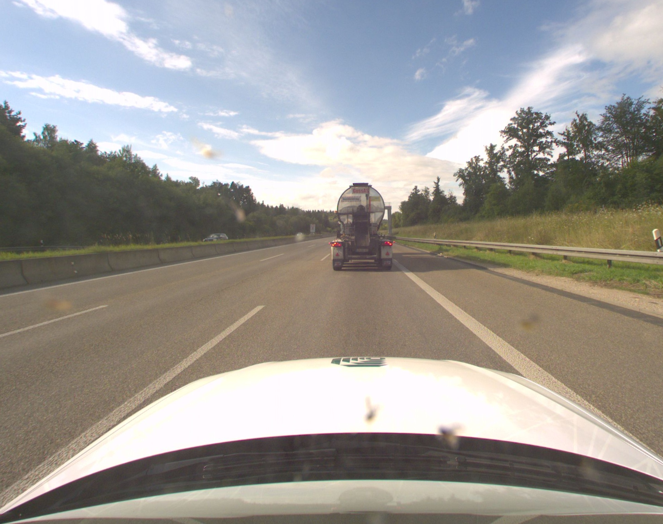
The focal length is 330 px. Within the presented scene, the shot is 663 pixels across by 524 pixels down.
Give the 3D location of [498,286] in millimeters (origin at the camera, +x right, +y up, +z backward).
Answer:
(4590, -640, -8822)

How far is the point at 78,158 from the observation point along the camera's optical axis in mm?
41765

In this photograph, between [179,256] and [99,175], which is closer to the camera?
[179,256]

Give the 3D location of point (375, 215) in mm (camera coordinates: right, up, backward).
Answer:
(1901, 1946, -13600)

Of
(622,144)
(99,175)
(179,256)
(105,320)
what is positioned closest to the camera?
(105,320)

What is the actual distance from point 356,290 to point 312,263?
8331 mm

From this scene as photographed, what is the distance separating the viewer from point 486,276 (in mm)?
10728

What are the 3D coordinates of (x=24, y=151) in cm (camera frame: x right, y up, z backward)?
(-3026, 1092, -3426)

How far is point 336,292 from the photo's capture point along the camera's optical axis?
28.1 ft

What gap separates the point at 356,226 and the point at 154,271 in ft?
28.9

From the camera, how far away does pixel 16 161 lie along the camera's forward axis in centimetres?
3504

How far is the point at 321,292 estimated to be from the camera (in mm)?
8766

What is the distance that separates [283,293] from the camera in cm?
866

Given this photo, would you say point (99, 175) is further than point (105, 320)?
Yes

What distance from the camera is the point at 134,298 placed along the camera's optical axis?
8554 millimetres

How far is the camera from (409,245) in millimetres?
34412

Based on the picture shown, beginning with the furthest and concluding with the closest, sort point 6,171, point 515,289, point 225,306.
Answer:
point 6,171
point 515,289
point 225,306

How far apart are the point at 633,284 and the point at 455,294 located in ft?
14.7

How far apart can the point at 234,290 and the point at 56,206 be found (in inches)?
1538

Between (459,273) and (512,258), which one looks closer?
(459,273)

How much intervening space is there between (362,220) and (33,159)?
3904 centimetres

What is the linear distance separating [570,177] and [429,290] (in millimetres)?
66153

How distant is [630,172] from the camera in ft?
131
